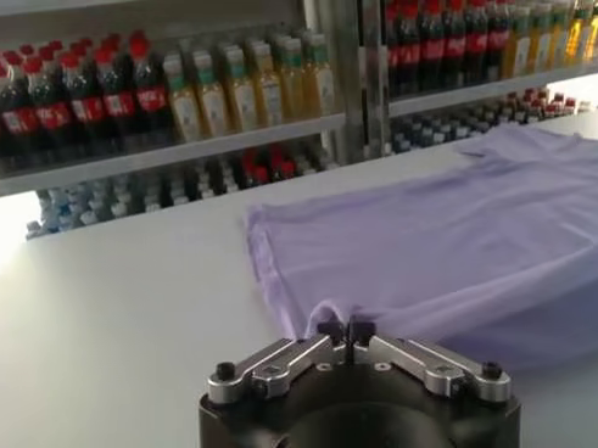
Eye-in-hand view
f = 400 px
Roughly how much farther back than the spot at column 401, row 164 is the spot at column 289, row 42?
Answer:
~17.6 inches
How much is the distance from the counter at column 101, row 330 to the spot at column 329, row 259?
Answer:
~8.3 inches
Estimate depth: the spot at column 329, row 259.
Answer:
~15.4 inches
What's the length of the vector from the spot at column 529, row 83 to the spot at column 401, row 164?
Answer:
~35.8 inches
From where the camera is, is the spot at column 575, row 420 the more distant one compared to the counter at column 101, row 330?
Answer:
No
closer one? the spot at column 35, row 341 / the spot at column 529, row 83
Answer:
The spot at column 35, row 341
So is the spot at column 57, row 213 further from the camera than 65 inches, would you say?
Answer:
No
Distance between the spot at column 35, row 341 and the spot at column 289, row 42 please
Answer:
~34.9 inches
